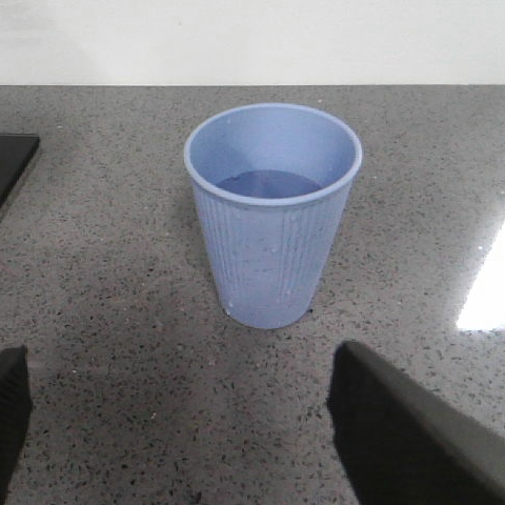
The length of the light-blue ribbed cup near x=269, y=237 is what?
11.4 cm

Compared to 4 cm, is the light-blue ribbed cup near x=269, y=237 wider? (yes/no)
yes

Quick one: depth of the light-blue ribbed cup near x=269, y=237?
22.9 cm

